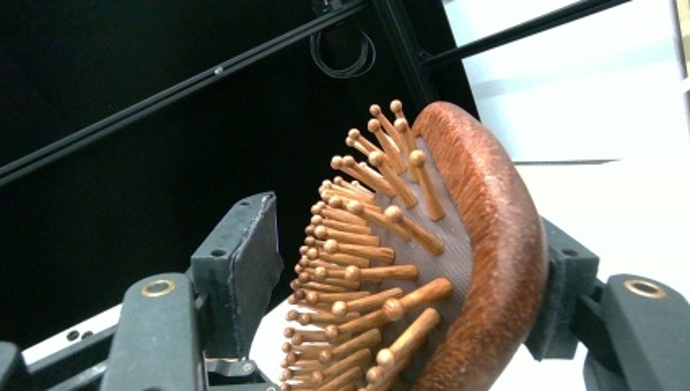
**Question:** depth from camera for pixel (108,197)
I need it in centimetres. Reply in plain English.
**Answer:** Somewhere near 108.0 cm.

**Question:** Is pixel (609,204) more distant from the camera than 48 cm?
**Answer:** No.

**Question:** What depth would a depth sensor at the camera report for pixel (311,33) in centimetres? Reply in plain English.
**Answer:** 129.9 cm or so.

**Question:** For this image, determine the depth of pixel (541,168). I need it in centimetres. Reply in plain English.
**Answer:** It's 50.7 cm away.

**Question:** How far into the scene is pixel (69,305), counting from the camera in centimetres? Reply in plain English.
**Answer:** Maybe 108.1 cm.

**Question:** Give an estimate of the distance between pixel (541,168) and pixel (311,33). I need it in centimetres. Reply in plain English.
**Answer:** About 104.9 cm.

**Question:** depth of pixel (290,163)
I need it in centimetres. Reply in plain English.
**Answer:** Its depth is about 136.8 cm.

**Question:** Camera-to-pixel (70,320) range in centimetres? Reply in plain English.
**Answer:** Depth: 108.7 cm.

